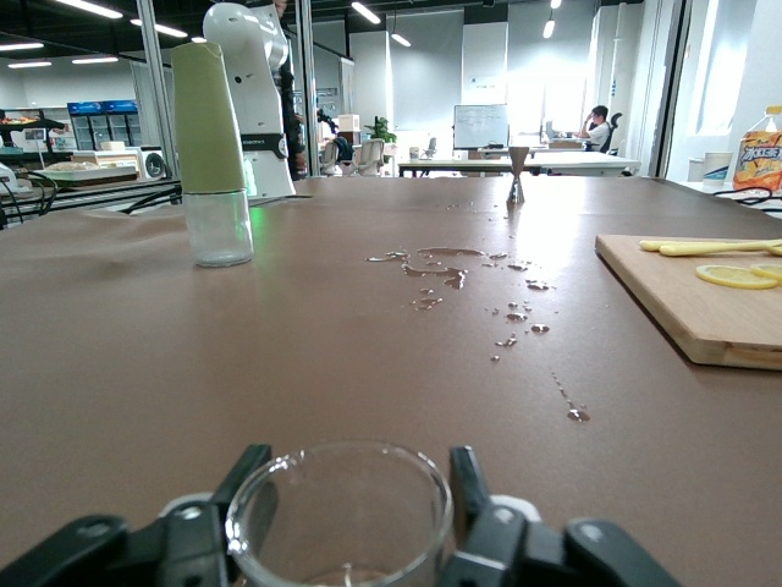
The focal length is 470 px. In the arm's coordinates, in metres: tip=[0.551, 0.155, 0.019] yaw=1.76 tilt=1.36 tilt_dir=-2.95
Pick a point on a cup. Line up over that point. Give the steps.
Cup: pixel (351, 513)
Spot straight below the gripper: (367, 533)
Error right in the image ≈ -0.003 m
Error up in the image ≈ -0.017 m (as if seen from straight overhead; perspective puts the point's pixel above the landing spot)
Image right, in the arm's axes = (cos(yaw), sin(yaw)) = (cos(1.76), sin(1.76)) = (-0.188, 0.982)
Image up, in the arm's axes = (-sin(yaw), cos(yaw)) = (-0.982, -0.188)
Move = error right × image right + error up × image up = -0.003 × (-0.188, 0.982) + (-0.017) × (-0.982, -0.188) = (0.017, 0.000) m
Goal = tip + move = (0.551, 0.155) + (0.017, 0.000) = (0.568, 0.155) m
Length of the move = √(0.017² + 0.000²) = 0.017 m
Lined up before moving (within 0.02 m)? 0.017 < 0.02, so yes
